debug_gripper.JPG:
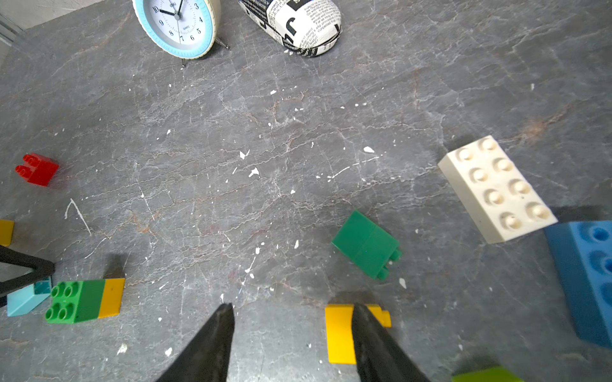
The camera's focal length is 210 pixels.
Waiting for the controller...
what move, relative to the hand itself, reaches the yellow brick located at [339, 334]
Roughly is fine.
For the tool tip to get to the yellow brick located at [339, 334], move it 0.03 metres right, 0.06 metres down and 0.03 metres forward.
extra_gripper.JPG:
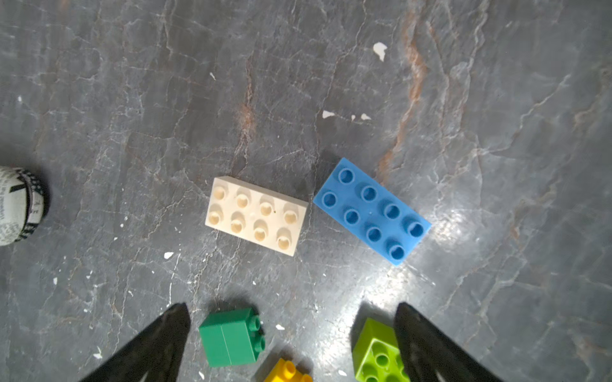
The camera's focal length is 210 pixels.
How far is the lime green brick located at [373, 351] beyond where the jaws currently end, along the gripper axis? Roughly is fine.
The approach depth from the fingertips to the lime green brick located at [373, 351] is about 0.02 metres.
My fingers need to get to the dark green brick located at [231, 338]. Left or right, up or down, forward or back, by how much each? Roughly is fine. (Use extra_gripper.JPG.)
The arm brings its fingertips to the dark green brick located at [231, 338] by translating the gripper 0.05 metres left, 0.07 metres down and 0.03 metres forward.
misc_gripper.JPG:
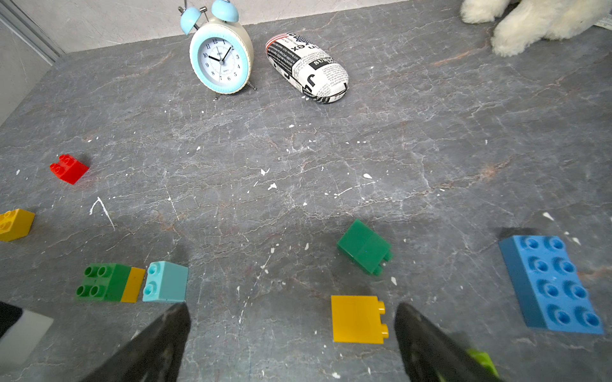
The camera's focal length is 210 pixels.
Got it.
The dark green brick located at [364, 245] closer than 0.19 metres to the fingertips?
yes
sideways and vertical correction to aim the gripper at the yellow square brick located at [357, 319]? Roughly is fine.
Aligning the claw with the yellow square brick located at [357, 319] in the tool frame takes 0.05 metres right and 0.08 metres down.
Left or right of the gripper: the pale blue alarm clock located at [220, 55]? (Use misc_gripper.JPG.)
To reach the pale blue alarm clock located at [220, 55], the hand has to go left.
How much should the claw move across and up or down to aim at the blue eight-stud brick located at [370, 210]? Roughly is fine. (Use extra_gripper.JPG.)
The gripper is lined up with the blue eight-stud brick located at [370, 210] once it moves 0.04 metres right and 0.02 metres up.
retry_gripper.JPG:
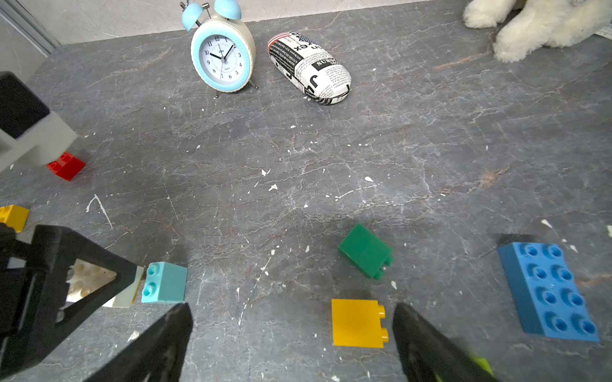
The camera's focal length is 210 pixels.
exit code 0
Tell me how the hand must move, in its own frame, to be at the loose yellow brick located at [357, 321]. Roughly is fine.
Relative to the jaws and in their own frame, the loose yellow brick located at [357, 321] is 0.05 metres right, 0.08 metres down and 0.05 metres forward.
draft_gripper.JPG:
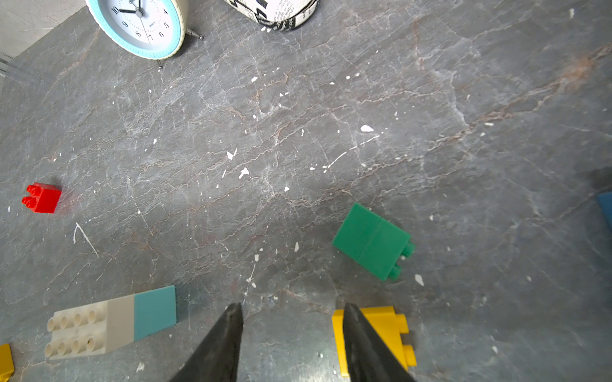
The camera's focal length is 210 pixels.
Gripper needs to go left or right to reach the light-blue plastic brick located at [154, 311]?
With the gripper as reference, the light-blue plastic brick located at [154, 311] sits to the left.
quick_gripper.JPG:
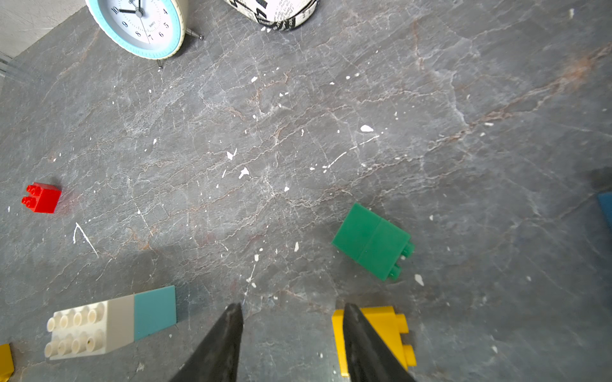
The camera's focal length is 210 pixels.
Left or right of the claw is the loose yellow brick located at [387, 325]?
Compared with the jaws, the loose yellow brick located at [387, 325] is off to the right.
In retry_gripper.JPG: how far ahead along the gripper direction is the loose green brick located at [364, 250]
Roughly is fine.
Measured along the approach axis, the fingertips are short of the loose green brick located at [364, 250] by 0.09 metres.
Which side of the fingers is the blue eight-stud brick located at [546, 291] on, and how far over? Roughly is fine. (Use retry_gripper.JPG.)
For the fingers to line up with the blue eight-stud brick located at [546, 291], the hand should shift 0.19 metres right.
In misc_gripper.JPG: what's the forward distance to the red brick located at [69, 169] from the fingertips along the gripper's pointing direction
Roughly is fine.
Measured along the approach axis, the fingertips are short of the red brick located at [69, 169] by 0.22 metres.
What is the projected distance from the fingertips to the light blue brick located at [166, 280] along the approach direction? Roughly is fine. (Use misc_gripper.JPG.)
For the fingertips to be even with the light blue brick located at [166, 280], the arm must advance 0.08 metres.
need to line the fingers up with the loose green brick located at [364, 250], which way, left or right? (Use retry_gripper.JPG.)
In the photo, the loose green brick located at [364, 250] is found to the right of the gripper.
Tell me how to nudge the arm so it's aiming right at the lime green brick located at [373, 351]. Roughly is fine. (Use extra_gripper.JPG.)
To face the lime green brick located at [373, 351] head-on, the hand should translate 0.05 metres right and 0.06 metres down.
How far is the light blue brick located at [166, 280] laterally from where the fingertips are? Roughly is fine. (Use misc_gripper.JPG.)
The TCP must translate sideways to align with the light blue brick located at [166, 280], by 0.12 metres left.
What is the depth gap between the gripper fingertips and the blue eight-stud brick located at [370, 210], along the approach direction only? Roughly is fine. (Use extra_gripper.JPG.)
The approach depth from the fingertips to the blue eight-stud brick located at [370, 210] is about 0.05 metres.
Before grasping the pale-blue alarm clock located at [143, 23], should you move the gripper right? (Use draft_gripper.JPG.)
no
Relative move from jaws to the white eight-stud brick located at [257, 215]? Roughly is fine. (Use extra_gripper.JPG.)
To land the fingertips on the white eight-stud brick located at [257, 215], translate the gripper 0.03 metres left, 0.01 metres up and 0.05 metres forward.
